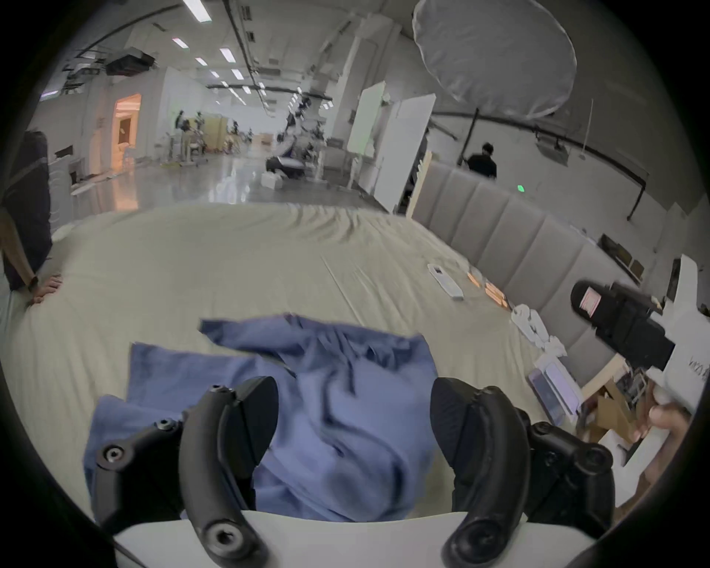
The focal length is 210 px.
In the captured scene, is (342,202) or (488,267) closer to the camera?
(488,267)

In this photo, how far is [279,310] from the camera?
0.352 meters

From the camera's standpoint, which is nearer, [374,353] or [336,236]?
[374,353]

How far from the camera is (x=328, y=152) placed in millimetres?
4338

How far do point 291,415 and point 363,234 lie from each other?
0.625m

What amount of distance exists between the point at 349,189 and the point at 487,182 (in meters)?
3.275

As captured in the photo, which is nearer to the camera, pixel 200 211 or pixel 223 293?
pixel 223 293

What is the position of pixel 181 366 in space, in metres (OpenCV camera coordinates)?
(-0.237, 0.111, 0.208)

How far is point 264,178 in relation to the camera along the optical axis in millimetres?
2625

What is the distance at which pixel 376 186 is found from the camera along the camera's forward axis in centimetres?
326.4

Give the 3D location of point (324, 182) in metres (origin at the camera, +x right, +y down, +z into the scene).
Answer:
(-0.581, -1.913, 3.608)

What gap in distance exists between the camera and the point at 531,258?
54.7 cm

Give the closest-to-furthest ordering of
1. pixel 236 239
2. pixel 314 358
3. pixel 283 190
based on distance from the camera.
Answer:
pixel 314 358 < pixel 236 239 < pixel 283 190

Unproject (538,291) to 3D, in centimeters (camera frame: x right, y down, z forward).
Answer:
(61.3, 2.3, 52.8)

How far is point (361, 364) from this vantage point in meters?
0.293

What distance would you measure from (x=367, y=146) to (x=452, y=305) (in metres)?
3.595

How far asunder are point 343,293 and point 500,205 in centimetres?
67.8

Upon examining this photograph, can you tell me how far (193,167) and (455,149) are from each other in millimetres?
9054

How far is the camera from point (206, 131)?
3903 millimetres

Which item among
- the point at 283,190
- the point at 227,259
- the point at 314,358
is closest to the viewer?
the point at 314,358

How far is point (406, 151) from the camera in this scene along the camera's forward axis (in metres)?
2.416

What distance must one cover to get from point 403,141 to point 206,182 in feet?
10.098

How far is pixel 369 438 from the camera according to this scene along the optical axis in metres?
0.200
